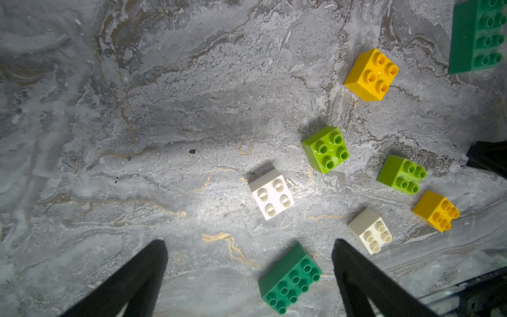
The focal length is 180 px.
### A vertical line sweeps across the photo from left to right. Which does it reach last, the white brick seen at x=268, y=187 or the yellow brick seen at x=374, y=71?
the yellow brick

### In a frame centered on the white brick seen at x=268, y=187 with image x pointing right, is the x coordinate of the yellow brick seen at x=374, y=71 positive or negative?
positive

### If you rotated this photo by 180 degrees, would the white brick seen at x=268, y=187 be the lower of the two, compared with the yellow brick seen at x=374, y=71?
no

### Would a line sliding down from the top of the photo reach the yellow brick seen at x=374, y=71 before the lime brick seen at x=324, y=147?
yes

